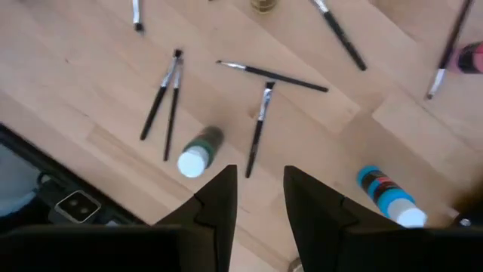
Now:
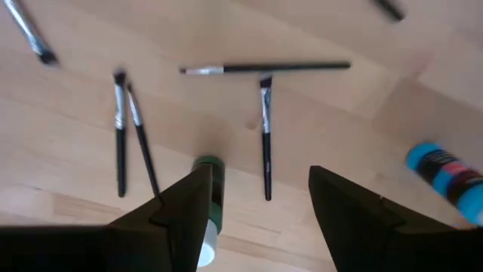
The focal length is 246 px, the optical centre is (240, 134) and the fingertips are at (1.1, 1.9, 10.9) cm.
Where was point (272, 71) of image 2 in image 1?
[276, 79]
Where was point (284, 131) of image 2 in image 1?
[273, 125]
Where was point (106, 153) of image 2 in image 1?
[145, 102]
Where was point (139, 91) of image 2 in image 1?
[185, 66]
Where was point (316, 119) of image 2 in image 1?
[298, 123]
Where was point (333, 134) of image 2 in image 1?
[307, 139]
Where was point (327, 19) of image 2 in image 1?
[318, 56]
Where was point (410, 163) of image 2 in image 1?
[359, 178]
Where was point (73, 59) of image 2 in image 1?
[154, 33]
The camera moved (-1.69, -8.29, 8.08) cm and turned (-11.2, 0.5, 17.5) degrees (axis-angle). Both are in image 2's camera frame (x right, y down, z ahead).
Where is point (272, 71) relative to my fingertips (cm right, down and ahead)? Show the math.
Same point in image 1: (276, 79)
Lens distortion: small
Without the rotation = (276, 79) rotated by (11.2, -0.5, -17.5) degrees = (249, 17)
Shift in y = 17 - 71 = -54 px
Pixels from centre = 17 - 134 = -117 px
Depth = (focal length * move down - pixels from centre * move ahead) / shift = (246 * (-8.29) - (-117) * 8.08) / (-54) = (-2039.34 - (-945.36)) / (-54) = -1093.98 / (-54) = 20.3 cm
Right of the camera = (x - centre x) * depth / focal length = (272 - 240) * 20.3 / 246 = 2.6 cm
Down from the camera = (y - centre y) * depth / focal length = (71 - 134) * 20.3 / 246 = -5.2 cm
Offset = (right, down, depth) - fingertips = (2.6, -5.2, 20.3) - (1.1, 1.9, 10.9) = (1.5, -7.1, 9.4) cm
If I closed now, would that point be between the fingertips? no
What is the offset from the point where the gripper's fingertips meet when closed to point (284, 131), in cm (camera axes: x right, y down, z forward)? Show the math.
Same point in image 1: (273, 125)
Lens distortion: small
Without the rotation = (273, 125) rotated by (11.2, -0.5, -17.5) degrees = (260, 67)
Shift in y = 67 - 131 = -64 px
Pixels from centre = 67 - 134 = -67 px
Depth = (focal length * move down - pixels from centre * move ahead) / shift = (246 * (-8.29) - (-67) * 8.08) / (-64) = (-2039.34 - (-541.36)) / (-64) = -1497.98 / (-64) = 23.4 cm
Right of the camera = (x - centre x) * depth / focal length = (284 - 240) * 23.4 / 246 = 4.2 cm
Down from the camera = (y - centre y) * depth / focal length = (131 - 134) * 23.4 / 246 = -0.3 cm
Offset = (right, down, depth) - fingertips = (4.2, -0.3, 23.4) - (1.1, 1.9, 10.9) = (3.1, -2.2, 12.5) cm
If I closed now, would that point be between the fingertips? no
